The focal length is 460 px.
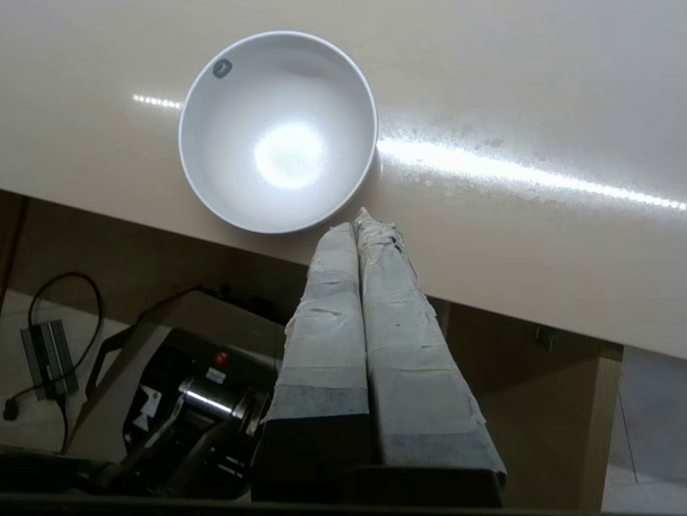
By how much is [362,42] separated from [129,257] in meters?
1.06

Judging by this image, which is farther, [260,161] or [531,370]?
[531,370]

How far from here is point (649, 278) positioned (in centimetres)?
27.3

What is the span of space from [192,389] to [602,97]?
920 mm

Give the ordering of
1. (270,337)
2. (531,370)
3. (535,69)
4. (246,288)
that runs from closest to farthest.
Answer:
(535,69) < (531,370) < (270,337) < (246,288)

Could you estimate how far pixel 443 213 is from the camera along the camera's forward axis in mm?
283

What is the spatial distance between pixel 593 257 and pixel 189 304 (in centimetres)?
85.9

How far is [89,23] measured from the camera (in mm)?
304

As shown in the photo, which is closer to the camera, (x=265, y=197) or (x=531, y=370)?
(x=265, y=197)

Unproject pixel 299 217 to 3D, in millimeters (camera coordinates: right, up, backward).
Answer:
(-28, 25, -285)

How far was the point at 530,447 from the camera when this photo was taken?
39.3cm

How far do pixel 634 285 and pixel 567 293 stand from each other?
3.8cm

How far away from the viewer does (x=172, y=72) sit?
0.978 feet

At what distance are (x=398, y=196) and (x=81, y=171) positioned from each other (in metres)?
0.21

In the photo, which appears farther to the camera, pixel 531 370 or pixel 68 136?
pixel 531 370

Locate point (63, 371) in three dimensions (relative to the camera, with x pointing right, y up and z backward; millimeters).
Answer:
(-728, -295, -1145)

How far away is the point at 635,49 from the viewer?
27.6 centimetres

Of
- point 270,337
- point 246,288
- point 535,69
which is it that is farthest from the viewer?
point 246,288

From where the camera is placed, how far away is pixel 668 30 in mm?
275

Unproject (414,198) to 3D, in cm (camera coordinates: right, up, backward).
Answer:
(4.3, 3.6, -28.4)

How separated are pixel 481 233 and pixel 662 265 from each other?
103 millimetres

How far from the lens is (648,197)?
27.4 centimetres

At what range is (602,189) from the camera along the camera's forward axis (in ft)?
0.91
